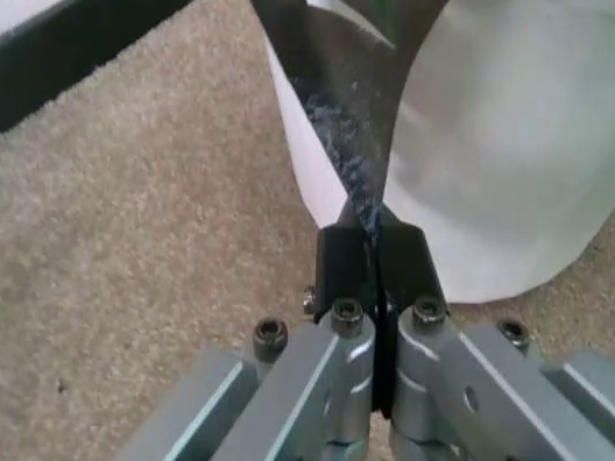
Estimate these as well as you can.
Input: Does the camera see point [188, 334] at a greater distance than point [415, 320]? Reply YES or NO.
Output: YES.
Input: Which one's nearer, point [530, 440] or point [264, 271]?
Output: point [530, 440]
Input: Distance from camera: which is greater, point [267, 177] or point [0, 142]?
Output: point [0, 142]
Input: what is distance of point [502, 292] to the camera
(in cm)
Output: 21.0
Input: What's the spatial distance between point [530, 440] and point [415, 320] in cm?
Output: 3.4
